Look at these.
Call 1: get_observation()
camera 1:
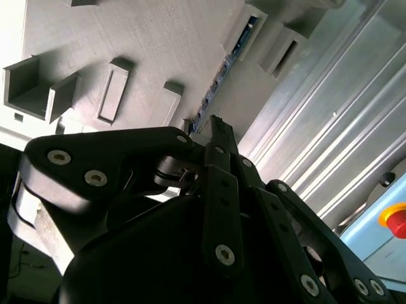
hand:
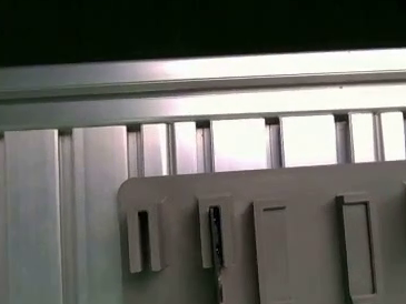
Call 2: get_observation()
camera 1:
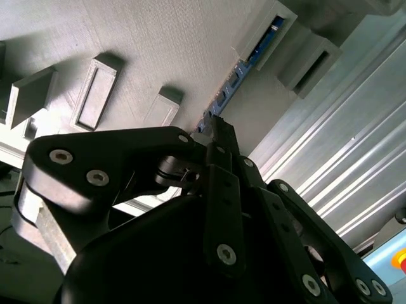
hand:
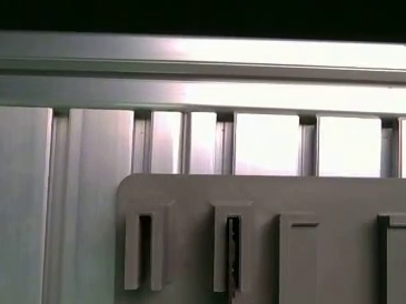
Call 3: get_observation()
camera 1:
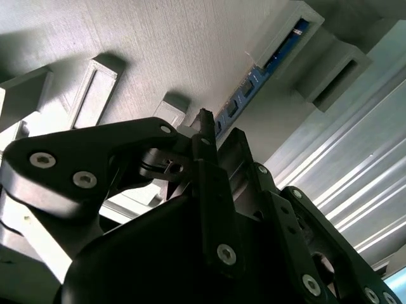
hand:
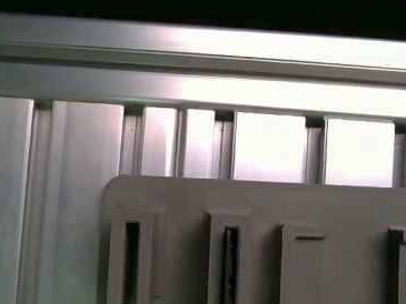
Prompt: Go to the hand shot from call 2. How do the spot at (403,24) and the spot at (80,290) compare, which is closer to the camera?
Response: the spot at (80,290)

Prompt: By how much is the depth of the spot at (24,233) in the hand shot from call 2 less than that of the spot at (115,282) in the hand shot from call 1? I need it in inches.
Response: 1.4 in

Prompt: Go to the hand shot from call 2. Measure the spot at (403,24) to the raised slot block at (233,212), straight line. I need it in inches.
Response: 38.3 in

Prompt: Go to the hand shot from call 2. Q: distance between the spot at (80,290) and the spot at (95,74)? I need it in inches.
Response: 4.1 in

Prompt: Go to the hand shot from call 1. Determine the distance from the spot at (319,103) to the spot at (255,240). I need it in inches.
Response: 3.4 in

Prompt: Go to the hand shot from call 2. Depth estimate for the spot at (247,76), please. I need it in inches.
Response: 8.5 in

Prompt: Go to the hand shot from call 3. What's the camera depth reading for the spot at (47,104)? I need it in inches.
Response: 7.6 in

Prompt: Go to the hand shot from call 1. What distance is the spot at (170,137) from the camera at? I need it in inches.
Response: 10.0 in

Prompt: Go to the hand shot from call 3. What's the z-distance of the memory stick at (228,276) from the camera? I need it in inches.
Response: 6.2 in

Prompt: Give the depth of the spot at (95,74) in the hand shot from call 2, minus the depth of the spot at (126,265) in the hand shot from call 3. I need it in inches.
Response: 2.4 in

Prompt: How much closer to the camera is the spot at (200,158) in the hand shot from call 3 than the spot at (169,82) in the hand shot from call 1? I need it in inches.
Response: 2.5 in

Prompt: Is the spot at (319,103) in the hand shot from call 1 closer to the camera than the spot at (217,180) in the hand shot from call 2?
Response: no

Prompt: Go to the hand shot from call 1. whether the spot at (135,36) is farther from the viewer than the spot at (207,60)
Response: yes

